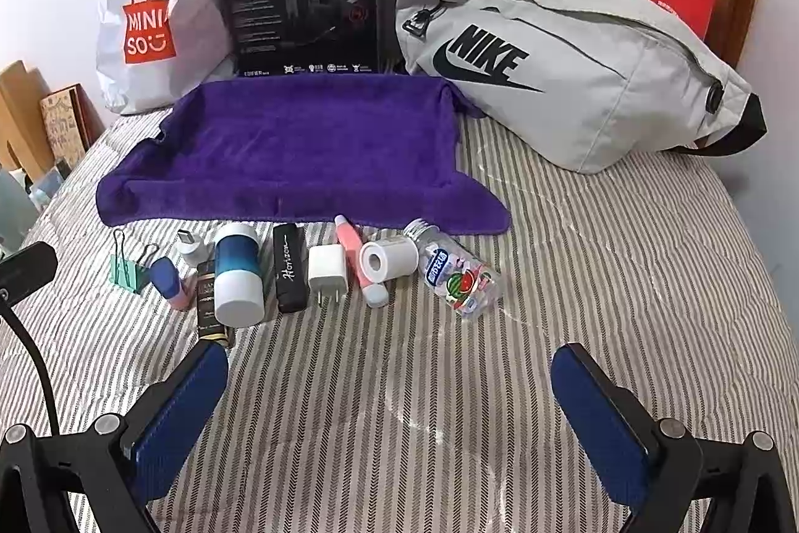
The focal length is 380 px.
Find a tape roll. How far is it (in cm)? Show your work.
Location: (385, 260)
Edges: (361, 267), (416, 249)
Apparent size = √((416 - 361)² + (267 - 249)²) = 58 px
True size ≈ 4.1 cm
Distance = focal length · true size / apparent size = 380 · 4.1 / 58 = 26.9 cm
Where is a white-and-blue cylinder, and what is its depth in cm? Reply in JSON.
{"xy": [236, 271], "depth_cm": 24.8}
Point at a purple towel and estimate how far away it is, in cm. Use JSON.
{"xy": [295, 141], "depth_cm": 39.5}
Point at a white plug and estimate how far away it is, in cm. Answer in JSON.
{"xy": [329, 275], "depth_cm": 25.7}
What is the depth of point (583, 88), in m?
0.294
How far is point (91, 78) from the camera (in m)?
0.592
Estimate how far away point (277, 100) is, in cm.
44.3
